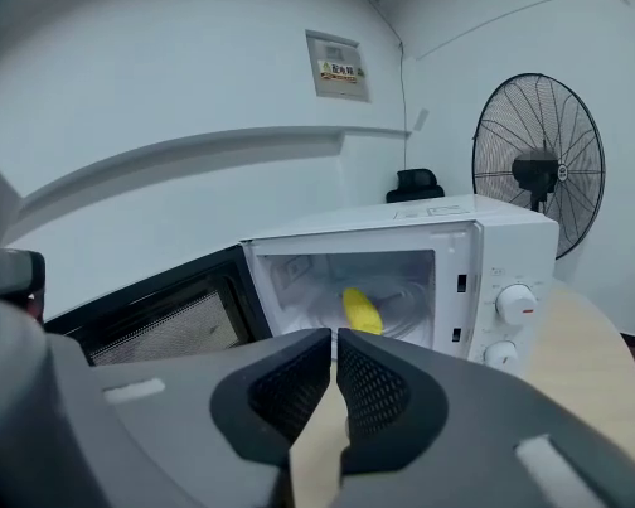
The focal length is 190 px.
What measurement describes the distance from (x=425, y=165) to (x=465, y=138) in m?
0.384

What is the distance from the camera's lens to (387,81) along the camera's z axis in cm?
108.7

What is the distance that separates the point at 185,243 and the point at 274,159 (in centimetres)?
70.8

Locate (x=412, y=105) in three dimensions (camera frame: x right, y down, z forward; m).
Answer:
(0.755, -1.207, 1.160)

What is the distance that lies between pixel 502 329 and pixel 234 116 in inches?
47.51

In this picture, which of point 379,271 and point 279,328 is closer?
point 279,328

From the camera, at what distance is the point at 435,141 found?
1150 millimetres

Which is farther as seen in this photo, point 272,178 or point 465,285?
point 272,178

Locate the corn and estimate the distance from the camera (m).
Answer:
(362,310), 0.323 m

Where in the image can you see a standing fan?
[539,161]

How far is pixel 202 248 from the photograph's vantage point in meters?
1.010

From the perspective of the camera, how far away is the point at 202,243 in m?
1.006

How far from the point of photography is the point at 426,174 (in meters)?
1.224

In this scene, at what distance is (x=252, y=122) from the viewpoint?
849 mm

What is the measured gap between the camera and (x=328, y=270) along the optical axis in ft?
1.903

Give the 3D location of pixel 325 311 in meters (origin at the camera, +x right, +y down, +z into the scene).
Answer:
(0.017, 0.133, 0.429)

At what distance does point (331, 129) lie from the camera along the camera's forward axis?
1.063 metres

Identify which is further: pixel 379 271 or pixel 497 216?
pixel 379 271

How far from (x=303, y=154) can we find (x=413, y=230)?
3.741 feet
